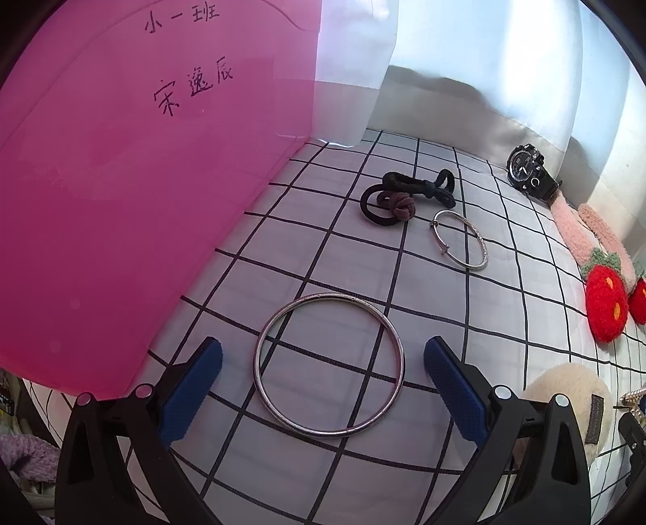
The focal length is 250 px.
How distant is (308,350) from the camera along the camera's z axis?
113 mm

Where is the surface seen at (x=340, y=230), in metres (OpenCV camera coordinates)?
(0.010, -0.026, 0.159)

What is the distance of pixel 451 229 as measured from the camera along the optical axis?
0.162 meters

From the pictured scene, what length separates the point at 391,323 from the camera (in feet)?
0.386

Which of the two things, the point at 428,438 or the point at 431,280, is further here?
the point at 431,280

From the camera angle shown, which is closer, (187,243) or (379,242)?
(187,243)

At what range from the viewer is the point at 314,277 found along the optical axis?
0.138 metres

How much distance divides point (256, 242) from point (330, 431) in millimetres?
117

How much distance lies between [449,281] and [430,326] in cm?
3.4

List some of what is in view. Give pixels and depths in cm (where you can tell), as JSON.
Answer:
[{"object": "smaller silver ring", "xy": [460, 238]}, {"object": "checked cloth", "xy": [404, 465], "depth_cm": 7.9}, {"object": "pink box", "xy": [121, 182], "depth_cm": 6.1}, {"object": "big silver ring", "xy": [328, 366]}, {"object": "black watch", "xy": [529, 172]}]

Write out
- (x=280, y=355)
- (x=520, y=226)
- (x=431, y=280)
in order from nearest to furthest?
1. (x=280, y=355)
2. (x=431, y=280)
3. (x=520, y=226)

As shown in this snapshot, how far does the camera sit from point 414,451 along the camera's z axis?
8.2 centimetres

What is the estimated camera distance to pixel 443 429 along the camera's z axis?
0.087m

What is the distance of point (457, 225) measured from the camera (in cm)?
16.5

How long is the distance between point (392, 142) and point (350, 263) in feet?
0.610

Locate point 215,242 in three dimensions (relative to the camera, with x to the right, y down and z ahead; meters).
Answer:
(-0.068, -0.018, 0.144)

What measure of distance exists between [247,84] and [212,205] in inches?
2.81

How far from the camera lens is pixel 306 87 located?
0.177m
